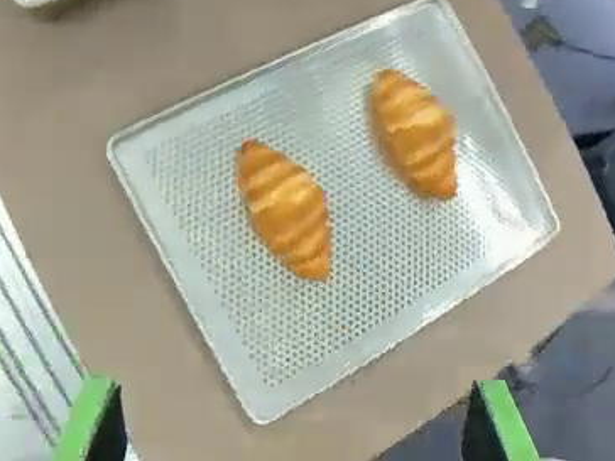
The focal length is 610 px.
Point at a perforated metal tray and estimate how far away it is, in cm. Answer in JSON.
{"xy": [286, 335], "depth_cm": 58.1}
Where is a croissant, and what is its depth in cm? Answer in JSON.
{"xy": [286, 200], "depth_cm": 54.6}
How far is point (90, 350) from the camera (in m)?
0.535
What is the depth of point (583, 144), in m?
1.539
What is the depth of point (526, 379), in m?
1.639
